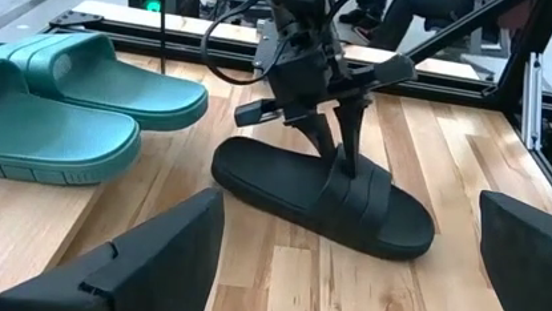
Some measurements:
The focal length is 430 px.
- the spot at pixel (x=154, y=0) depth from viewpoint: 2100 mm
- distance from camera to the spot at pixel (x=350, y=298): 379 mm
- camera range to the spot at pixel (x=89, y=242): 396 mm
